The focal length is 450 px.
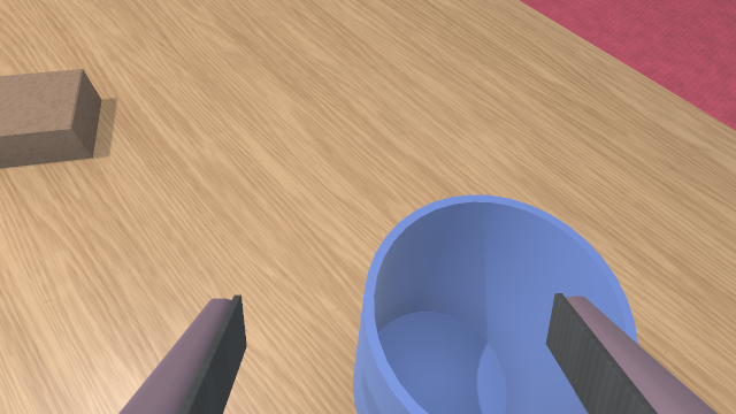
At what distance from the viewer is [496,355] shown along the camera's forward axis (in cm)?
23.4

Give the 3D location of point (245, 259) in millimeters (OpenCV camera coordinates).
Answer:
(-72, 31, 260)

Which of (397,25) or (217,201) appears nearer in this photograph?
(217,201)

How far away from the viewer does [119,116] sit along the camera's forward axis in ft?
1.029

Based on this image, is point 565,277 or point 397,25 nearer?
point 565,277

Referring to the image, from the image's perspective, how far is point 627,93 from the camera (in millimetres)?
356

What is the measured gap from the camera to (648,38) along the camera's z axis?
1.915 meters

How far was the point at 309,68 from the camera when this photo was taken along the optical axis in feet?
1.153

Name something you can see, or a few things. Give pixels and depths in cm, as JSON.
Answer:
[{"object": "box", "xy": [47, 117], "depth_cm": 27.1}, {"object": "mug", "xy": [475, 311], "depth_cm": 22.7}]

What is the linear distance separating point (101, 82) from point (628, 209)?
0.383m

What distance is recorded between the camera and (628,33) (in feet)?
6.315

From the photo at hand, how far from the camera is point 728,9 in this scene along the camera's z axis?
2.069m

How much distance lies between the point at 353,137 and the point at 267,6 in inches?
6.58

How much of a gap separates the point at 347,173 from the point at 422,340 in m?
0.120

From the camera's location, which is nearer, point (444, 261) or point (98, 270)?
point (444, 261)

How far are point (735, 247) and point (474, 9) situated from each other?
0.904 ft

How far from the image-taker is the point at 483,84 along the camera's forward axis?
353 millimetres

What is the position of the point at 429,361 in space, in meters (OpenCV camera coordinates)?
(0.032, 0.080, 0.231)
